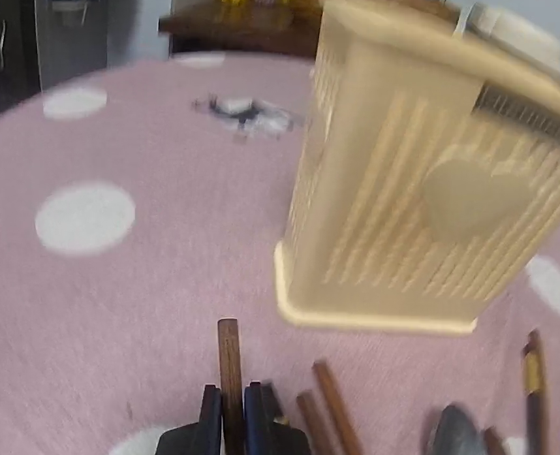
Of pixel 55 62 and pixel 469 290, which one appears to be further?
pixel 55 62

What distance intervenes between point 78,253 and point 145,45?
0.765 m

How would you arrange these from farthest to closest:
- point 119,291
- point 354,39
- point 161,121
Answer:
point 161,121 → point 119,291 → point 354,39

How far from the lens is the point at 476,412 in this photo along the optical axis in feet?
0.619

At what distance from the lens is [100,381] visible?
6.41 inches

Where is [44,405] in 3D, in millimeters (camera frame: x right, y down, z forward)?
(-107, 79, 147)

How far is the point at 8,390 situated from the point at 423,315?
226 mm

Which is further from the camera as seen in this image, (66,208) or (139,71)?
(139,71)

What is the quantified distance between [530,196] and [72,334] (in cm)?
23.0

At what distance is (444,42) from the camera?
11.1cm

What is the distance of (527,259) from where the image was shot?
189 millimetres

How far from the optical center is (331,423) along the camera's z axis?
17.1 centimetres

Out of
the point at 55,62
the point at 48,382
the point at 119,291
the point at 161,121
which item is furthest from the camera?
the point at 55,62

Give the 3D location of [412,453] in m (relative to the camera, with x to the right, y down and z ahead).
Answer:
(0.069, 0.106, 0.166)

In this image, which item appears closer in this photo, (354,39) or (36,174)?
(354,39)

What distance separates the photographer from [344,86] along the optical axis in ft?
0.431

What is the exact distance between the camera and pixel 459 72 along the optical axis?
4.66 inches

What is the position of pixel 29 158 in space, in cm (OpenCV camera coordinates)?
(-20.6, -6.6, 28.5)

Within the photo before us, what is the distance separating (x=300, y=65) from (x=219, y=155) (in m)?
0.295

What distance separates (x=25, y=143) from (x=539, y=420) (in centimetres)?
44.3

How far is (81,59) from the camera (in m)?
0.752

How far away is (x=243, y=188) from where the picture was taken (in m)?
0.295

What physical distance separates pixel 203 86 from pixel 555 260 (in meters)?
0.411
